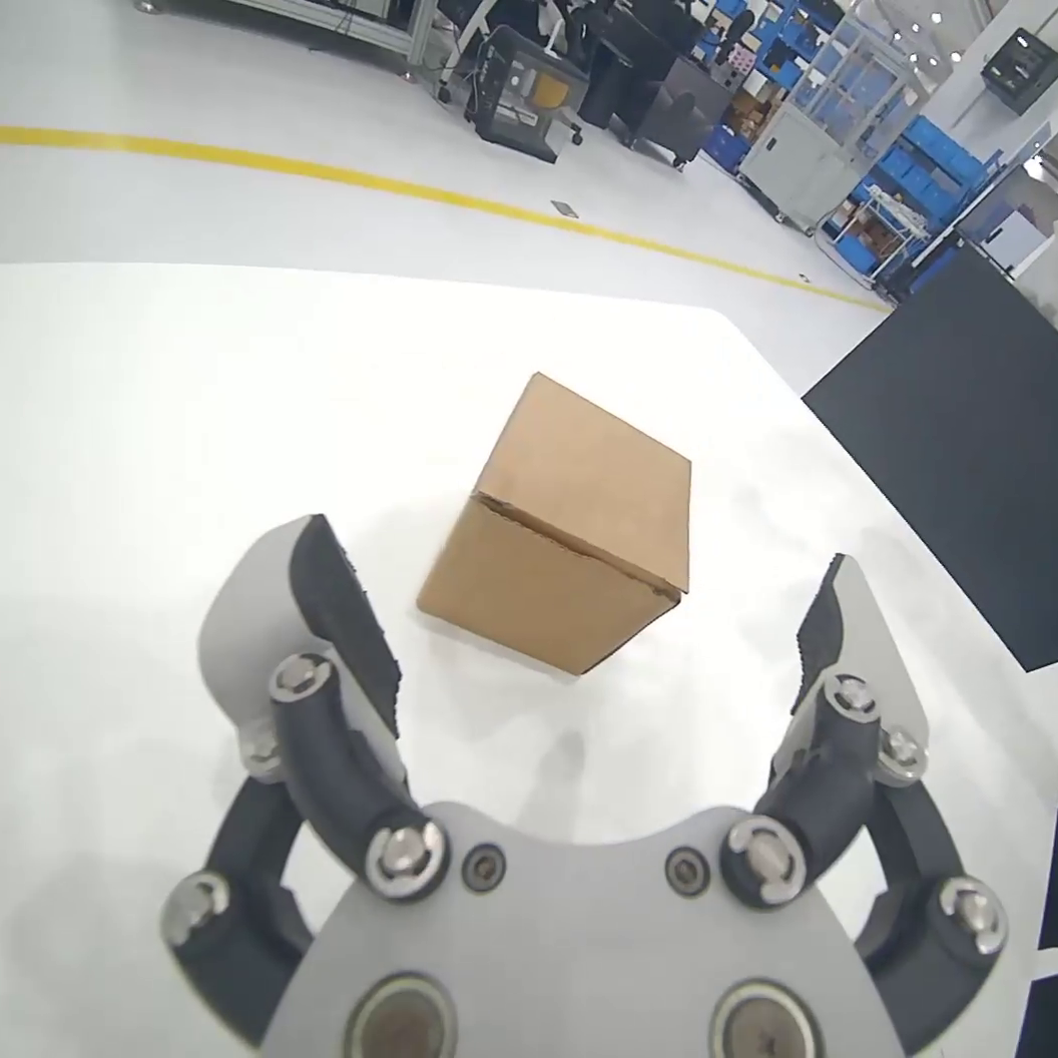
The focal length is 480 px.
Input: For a 20 centimeters opening, is the cardboard seen at (564, 552) narrow enough? Write 1 for yes and 0 for no.
Output: 1
Input: What distance is the cardboard seen at (564, 552) from the camera at?
Output: 16.5 centimeters
